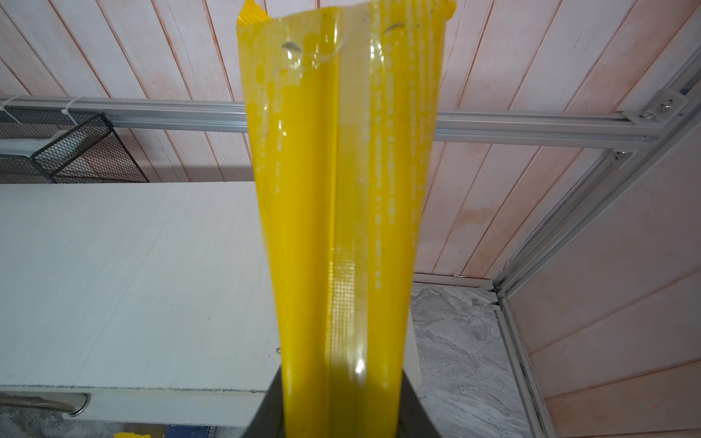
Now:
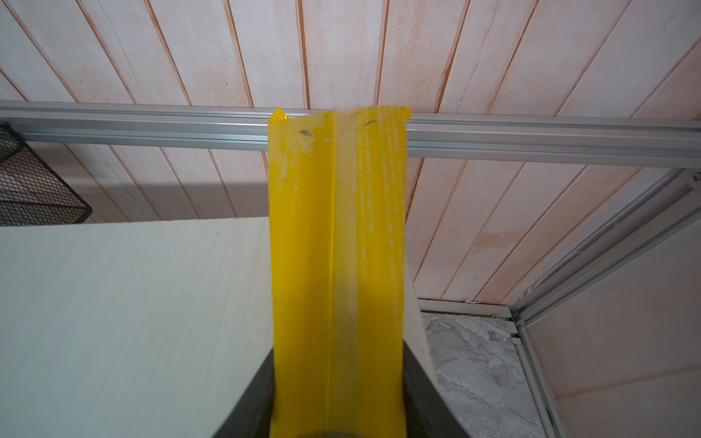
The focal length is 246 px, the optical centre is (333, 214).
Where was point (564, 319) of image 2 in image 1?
[535, 285]
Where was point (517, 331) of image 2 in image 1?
[498, 300]
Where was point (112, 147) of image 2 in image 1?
[168, 133]
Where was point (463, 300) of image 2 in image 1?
[452, 274]
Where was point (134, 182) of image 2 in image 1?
[180, 164]
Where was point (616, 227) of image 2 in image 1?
[568, 202]
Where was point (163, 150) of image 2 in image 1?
[207, 135]
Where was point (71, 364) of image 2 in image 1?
[179, 254]
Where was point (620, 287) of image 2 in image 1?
[574, 252]
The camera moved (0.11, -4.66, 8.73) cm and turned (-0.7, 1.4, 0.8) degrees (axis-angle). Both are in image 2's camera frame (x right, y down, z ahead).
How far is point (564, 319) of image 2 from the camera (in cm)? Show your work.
Match in image 1: (535, 285)
Lens distortion: small
With the camera's turn undone = (535, 285) rotated by (0.7, -1.4, -0.8) degrees = (525, 278)
Disparity in y = 278 − 319 = -41 px
Pixels from centre = 278 − 214 = 64 px
Depth = (focal length × move down − pixels from centre × move ahead) / disparity = (246 × (-4.66) − 64 × 8.73) / (-41) = (-1146.36 − 558.72) / (-41) = -1705.08 / (-41) = 41.6 cm
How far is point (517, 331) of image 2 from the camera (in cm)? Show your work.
Match in image 1: (498, 300)
Lens distortion: small
With the camera's turn undone = (498, 300) rotated by (0.7, -1.4, -0.8) degrees = (490, 293)
Disparity in y = 293 − 331 = -38 px
Pixels from centre = 293 − 214 = 79 px
Depth = (focal length × move down − pixels from centre × move ahead) / disparity = (246 × (-4.66) − 79 × 8.73) / (-38) = (-1146.36 − 689.67) / (-38) = -1836.03 / (-38) = 48.3 cm
